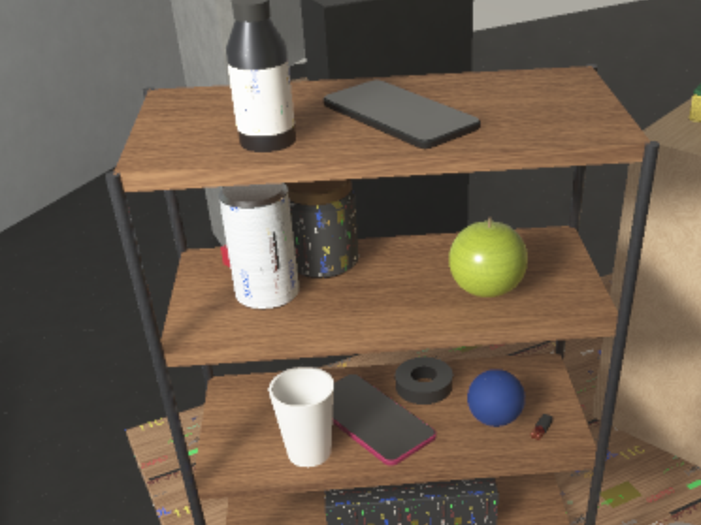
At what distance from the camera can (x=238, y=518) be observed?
44.23 inches

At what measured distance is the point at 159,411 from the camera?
269.8 cm

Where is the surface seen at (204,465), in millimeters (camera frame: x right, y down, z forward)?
(-164, 230, 953)

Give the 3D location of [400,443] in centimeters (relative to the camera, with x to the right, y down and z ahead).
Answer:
(5.7, 20.6, 95.2)

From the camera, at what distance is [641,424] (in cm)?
121.3

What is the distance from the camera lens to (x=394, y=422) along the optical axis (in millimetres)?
983

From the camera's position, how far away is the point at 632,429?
4.035 feet

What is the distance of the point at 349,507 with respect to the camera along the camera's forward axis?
1042mm

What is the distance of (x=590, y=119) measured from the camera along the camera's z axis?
784 millimetres

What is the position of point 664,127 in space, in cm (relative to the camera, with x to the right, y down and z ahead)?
(39.3, -16.7, 107.2)

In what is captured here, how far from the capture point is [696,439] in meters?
1.154

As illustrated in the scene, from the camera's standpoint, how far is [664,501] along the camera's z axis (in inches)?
43.99
